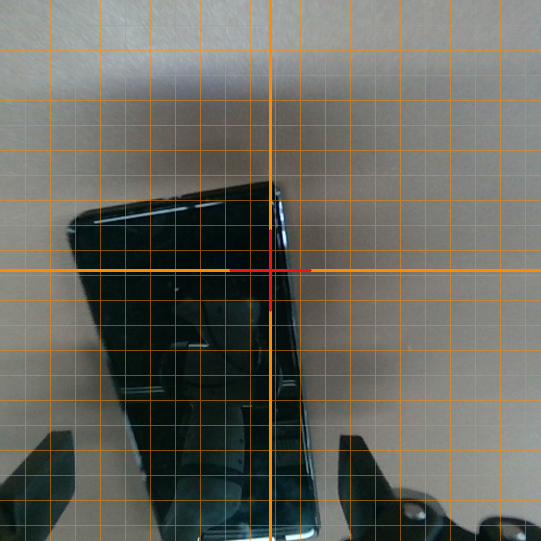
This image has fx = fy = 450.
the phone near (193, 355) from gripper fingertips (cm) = 3
